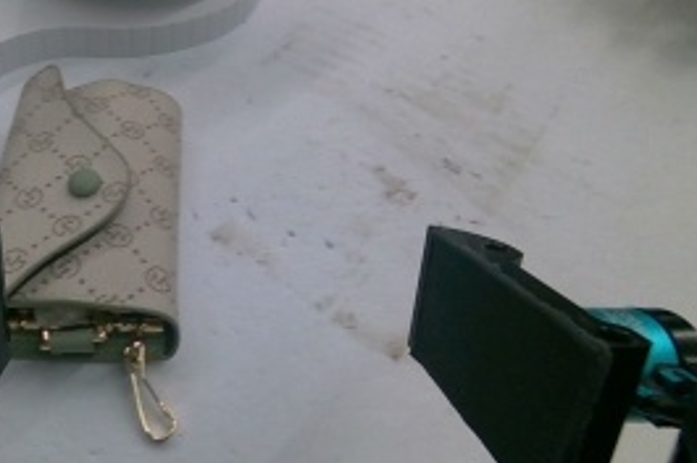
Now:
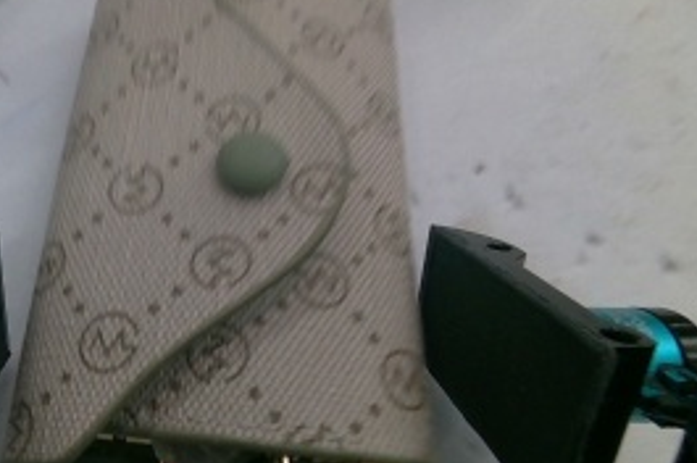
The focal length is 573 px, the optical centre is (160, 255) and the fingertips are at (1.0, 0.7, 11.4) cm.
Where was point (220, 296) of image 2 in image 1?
[65, 238]
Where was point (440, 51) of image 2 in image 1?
[218, 139]
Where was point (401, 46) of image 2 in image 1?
[190, 137]
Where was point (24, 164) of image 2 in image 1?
out of view
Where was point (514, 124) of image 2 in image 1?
[254, 178]
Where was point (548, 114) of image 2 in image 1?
[274, 172]
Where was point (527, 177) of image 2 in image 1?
[259, 204]
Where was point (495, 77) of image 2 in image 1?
[247, 153]
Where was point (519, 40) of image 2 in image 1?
[263, 134]
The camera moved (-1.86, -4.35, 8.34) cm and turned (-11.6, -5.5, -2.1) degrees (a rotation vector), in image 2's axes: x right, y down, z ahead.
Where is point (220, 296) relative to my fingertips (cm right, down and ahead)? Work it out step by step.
Match in image 1: (65, 238)
Lens distortion: small
With the camera's turn undone = (65, 238) rotated by (11.6, 5.5, 2.1) degrees = (122, 118)
Shift in y = 118 - 296 = -178 px
Pixels from centre = 118 - 255 = -137 px
Depth = (focal length × move down - pixels from centre × move ahead) / shift = (573 × (-4.35) - (-137) × 8.34) / (-178) = (-2492.55 - (-1142.58)) / (-178) = -1349.97 / (-178) = 7.6 cm
Right of the camera = (x - centre x) × depth / focal length = (220 - 160) × 7.6 / 573 = 0.8 cm
Down from the camera = (y - centre y) × depth / focal length = (296 - 255) × 7.6 / 573 = 0.5 cm
Offset = (right, down, depth) - fingertips = (0.8, 0.5, 7.6) - (1.0, 0.7, 11.4) = (-0.2, -0.2, -3.8) cm
Between the fingers? maybe
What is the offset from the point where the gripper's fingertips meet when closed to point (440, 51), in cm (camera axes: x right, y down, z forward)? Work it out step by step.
Match in image 1: (218, 139)
Lens distortion: small
With the camera's turn undone = (218, 139) rotated by (11.6, 5.5, 2.1) degrees = (287, 12)
Shift in x = 287 - 440 = -153 px
Pixels from centre = 287 - 160 = 127 px
Depth = (focal length × move right - pixels from centre × move ahead) / shift = (573 × (-1.86) - 127 × 8.34) / (-153) = (-1065.78 - 1059.18) / (-153) = -2124.96 / (-153) = 13.9 cm
Right of the camera = (x - centre x) × depth / focal length = (440 - 160) × 13.9 / 573 = 6.8 cm
Down from the camera = (y - centre y) × depth / focal length = (51 - 255) × 13.9 / 573 = -4.9 cm
Offset = (right, down, depth) - fingertips = (6.8, -4.9, 13.9) - (1.0, 0.7, 11.4) = (5.8, -5.6, 2.5) cm
Between the fingers? no
